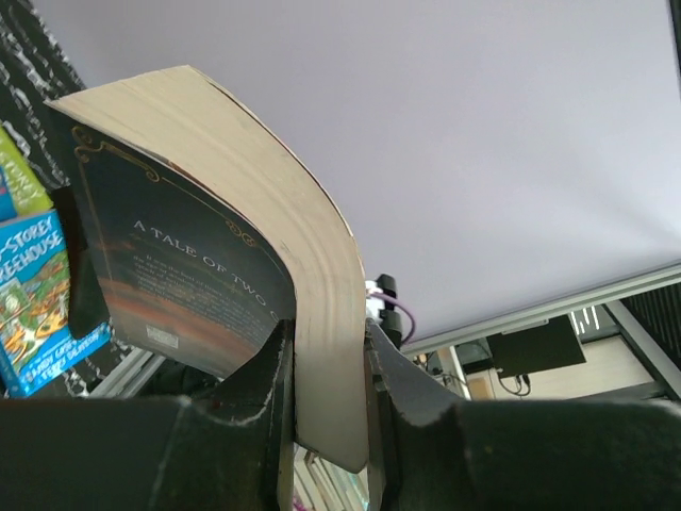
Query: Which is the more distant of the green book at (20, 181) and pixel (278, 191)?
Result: the green book at (20, 181)
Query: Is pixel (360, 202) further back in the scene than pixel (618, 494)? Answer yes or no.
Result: yes
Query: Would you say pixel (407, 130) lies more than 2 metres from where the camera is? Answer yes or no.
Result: no
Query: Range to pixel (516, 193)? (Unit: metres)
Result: 0.793 metres
